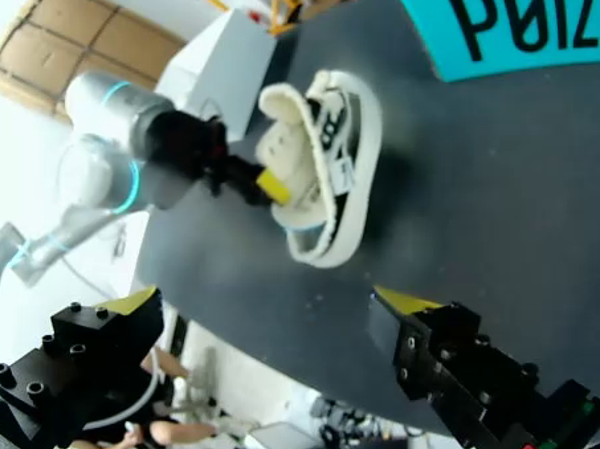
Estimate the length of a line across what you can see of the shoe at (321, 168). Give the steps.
Real size ≈ 11.9 cm
Edge pixels: (265, 165), (374, 171)
Size in the image = √((374 - 265)² + (171 - 165)²) = 109 px
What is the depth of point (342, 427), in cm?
69.8
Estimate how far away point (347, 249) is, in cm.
28.0
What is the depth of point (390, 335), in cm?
8.5
